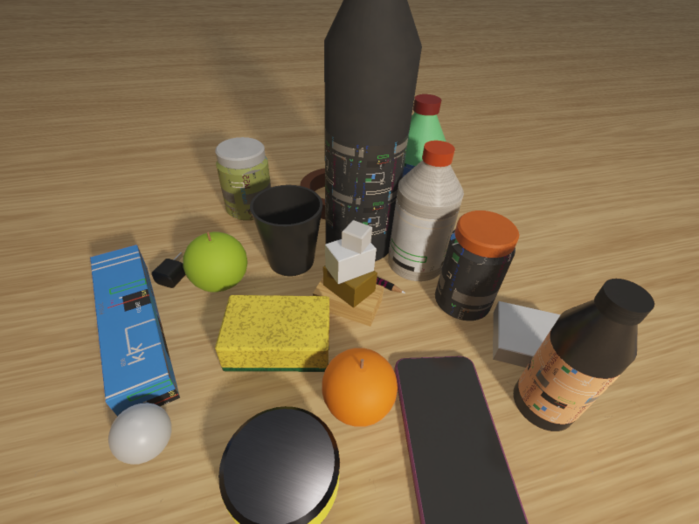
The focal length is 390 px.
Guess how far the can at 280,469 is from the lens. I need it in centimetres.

26.9 cm.

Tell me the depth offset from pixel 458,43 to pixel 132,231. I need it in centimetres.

-74.4 cm.

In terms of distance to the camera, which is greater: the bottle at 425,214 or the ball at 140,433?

The bottle.

